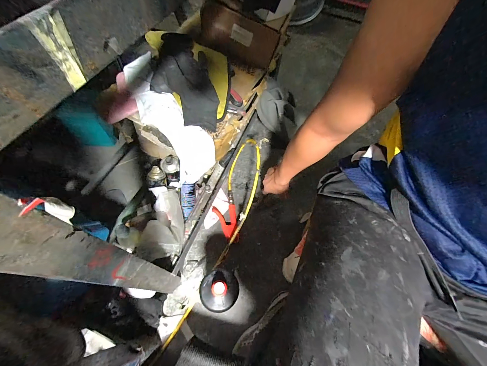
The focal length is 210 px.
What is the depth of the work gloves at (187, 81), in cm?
47.3
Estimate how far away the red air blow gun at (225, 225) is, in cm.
74.1
